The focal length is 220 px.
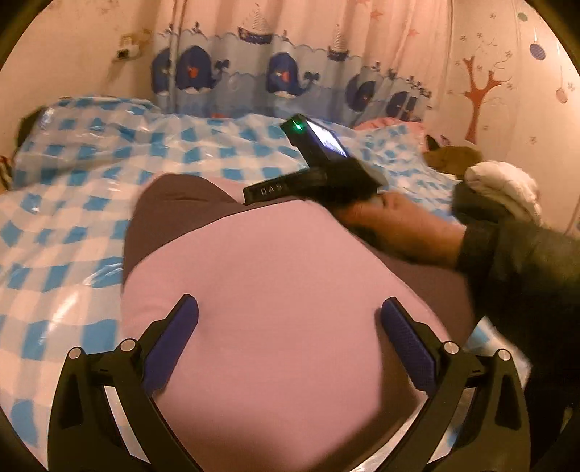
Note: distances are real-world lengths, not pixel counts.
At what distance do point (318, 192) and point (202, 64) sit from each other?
3.138 feet

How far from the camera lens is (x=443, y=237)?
178mm

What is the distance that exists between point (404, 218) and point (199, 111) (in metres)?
0.981

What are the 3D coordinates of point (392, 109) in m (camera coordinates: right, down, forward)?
(0.649, -0.796, 1.144)

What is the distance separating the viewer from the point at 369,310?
116 mm

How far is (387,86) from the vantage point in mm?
1015

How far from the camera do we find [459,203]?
51.7cm

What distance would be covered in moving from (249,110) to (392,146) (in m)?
0.716

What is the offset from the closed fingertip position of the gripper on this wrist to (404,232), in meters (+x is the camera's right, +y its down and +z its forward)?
(0.110, -0.039, 0.065)

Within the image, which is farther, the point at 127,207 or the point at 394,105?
the point at 394,105

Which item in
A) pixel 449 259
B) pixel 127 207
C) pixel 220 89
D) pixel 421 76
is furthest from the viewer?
pixel 421 76

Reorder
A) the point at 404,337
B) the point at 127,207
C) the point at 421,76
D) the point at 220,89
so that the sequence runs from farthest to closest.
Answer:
the point at 421,76 > the point at 220,89 > the point at 127,207 > the point at 404,337

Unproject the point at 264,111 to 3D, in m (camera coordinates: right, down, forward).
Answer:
(-0.110, -0.561, 0.897)

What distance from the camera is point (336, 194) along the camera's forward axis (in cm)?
20.5

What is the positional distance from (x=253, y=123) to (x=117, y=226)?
54.4cm

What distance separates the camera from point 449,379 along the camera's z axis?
4.8 cm

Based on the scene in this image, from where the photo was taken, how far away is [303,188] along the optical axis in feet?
0.664

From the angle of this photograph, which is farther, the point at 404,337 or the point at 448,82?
the point at 448,82

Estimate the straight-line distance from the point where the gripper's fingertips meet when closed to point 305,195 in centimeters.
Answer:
10.7

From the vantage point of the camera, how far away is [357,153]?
756mm

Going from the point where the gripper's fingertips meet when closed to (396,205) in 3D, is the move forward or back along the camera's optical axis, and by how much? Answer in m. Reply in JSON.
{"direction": "forward", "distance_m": 0.077}

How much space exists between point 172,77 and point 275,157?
60.4 centimetres

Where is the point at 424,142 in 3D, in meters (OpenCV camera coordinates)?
(0.833, -0.577, 1.118)

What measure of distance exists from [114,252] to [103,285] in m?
0.067

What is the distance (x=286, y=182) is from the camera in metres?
0.208

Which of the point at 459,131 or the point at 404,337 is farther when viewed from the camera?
the point at 459,131

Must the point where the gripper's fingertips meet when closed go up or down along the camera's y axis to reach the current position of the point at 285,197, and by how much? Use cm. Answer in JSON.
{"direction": "up", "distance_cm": 7.0}
